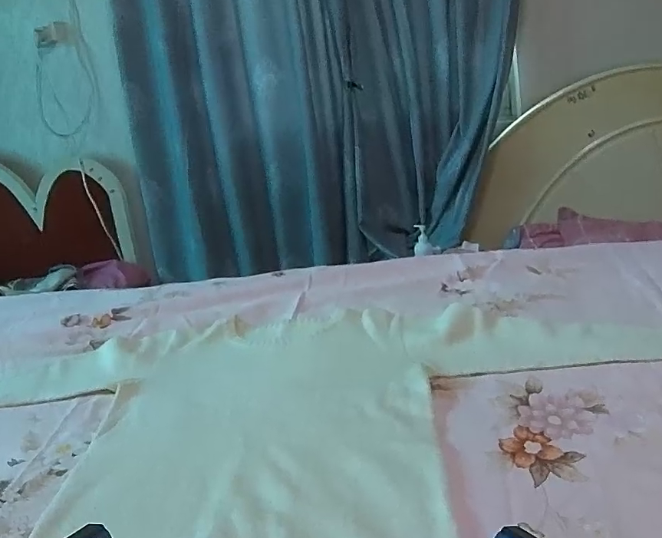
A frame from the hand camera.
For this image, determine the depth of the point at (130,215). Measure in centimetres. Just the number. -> 210.5
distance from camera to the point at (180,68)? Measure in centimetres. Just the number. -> 187.8
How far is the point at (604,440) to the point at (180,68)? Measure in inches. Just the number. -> 71.8
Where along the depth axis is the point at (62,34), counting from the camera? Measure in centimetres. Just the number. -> 194.0
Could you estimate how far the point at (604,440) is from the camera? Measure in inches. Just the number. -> 18.3
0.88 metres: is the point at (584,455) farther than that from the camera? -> no
